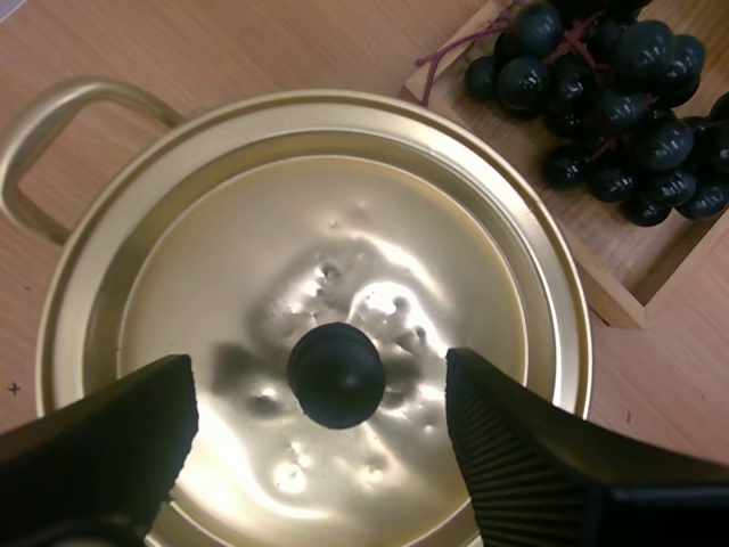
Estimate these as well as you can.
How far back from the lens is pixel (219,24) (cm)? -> 20.8
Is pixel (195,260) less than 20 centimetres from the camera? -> Yes.
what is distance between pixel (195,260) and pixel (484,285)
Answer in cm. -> 9.3
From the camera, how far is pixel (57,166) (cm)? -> 19.5
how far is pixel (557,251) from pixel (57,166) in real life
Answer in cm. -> 21.1
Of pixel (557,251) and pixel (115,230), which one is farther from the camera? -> pixel (557,251)
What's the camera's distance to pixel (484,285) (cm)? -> 14.8
